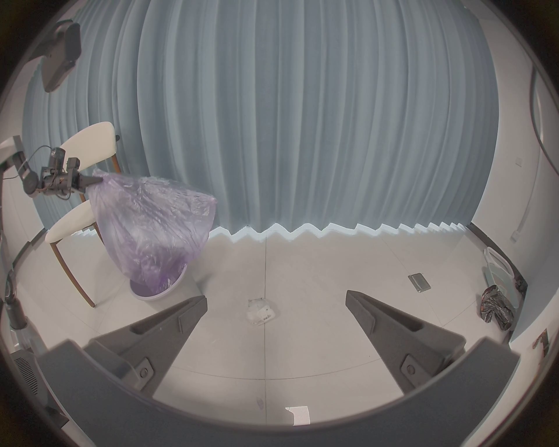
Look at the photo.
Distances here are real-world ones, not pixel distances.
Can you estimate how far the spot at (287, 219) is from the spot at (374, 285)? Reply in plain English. The Euclidean distance from the spot at (374, 285) to the spot at (287, 219) measures 0.585 m.
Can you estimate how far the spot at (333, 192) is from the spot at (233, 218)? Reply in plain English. The Euclidean distance from the spot at (233, 218) to the spot at (333, 192) measures 0.581 m.
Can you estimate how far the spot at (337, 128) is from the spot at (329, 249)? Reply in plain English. The Euclidean distance from the spot at (329, 249) to the spot at (337, 128) measures 0.634 m.
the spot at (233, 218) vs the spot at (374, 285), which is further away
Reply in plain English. From the camera's viewpoint, the farther of the spot at (233, 218) and the spot at (374, 285) is the spot at (233, 218).
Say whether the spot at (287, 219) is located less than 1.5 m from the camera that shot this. yes
